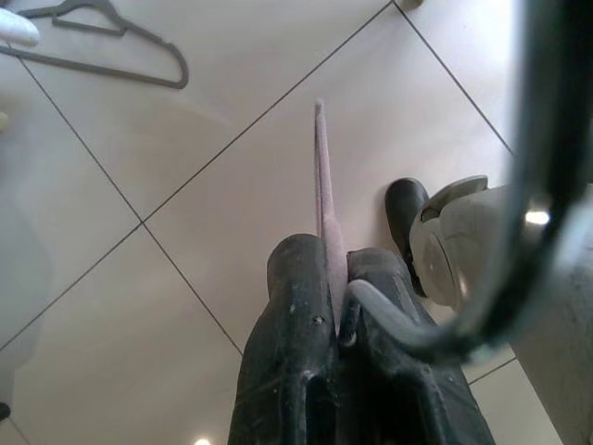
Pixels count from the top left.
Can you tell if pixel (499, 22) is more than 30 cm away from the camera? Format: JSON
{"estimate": true}
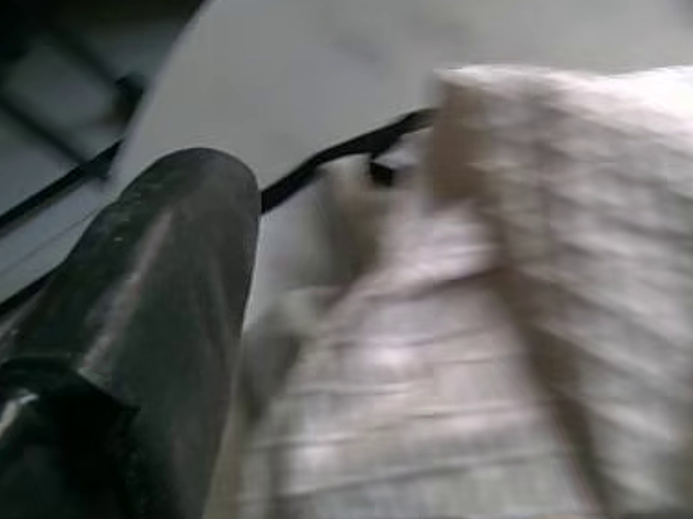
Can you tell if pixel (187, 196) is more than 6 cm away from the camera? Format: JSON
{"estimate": true}
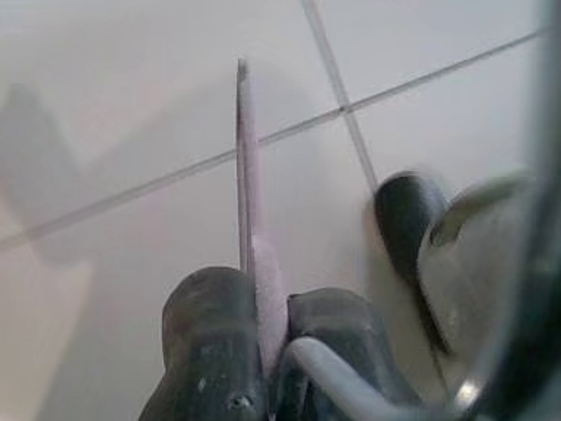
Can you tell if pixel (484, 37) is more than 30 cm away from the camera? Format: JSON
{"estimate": true}
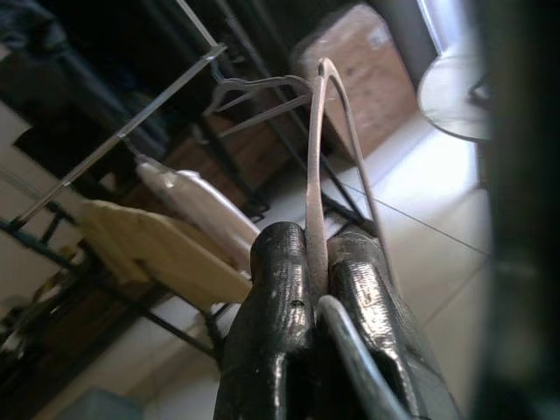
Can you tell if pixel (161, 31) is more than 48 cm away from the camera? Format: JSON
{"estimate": true}
